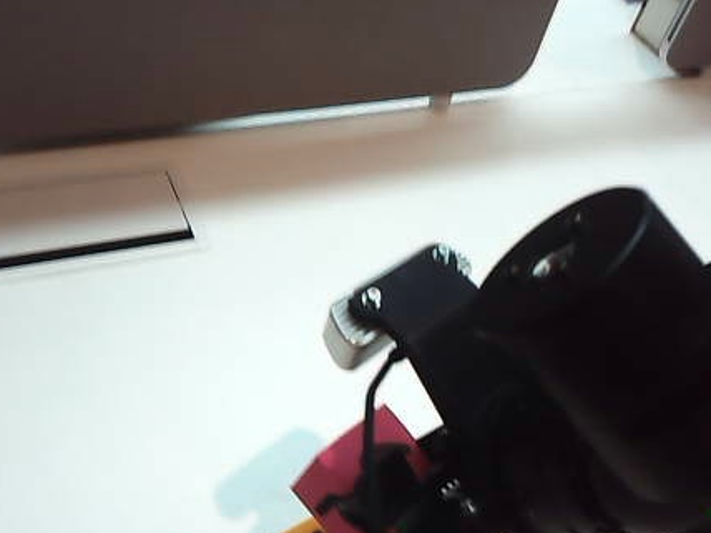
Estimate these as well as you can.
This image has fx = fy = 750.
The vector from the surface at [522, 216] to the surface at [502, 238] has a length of 1.7 inches.
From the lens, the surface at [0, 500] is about 18.2 inches away.
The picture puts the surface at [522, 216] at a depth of 29.7 inches.
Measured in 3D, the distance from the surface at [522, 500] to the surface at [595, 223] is 4.7 inches.
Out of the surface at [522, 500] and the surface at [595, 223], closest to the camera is the surface at [595, 223].
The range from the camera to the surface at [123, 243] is 25.1 inches.
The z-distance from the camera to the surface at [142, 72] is 26.0 inches.
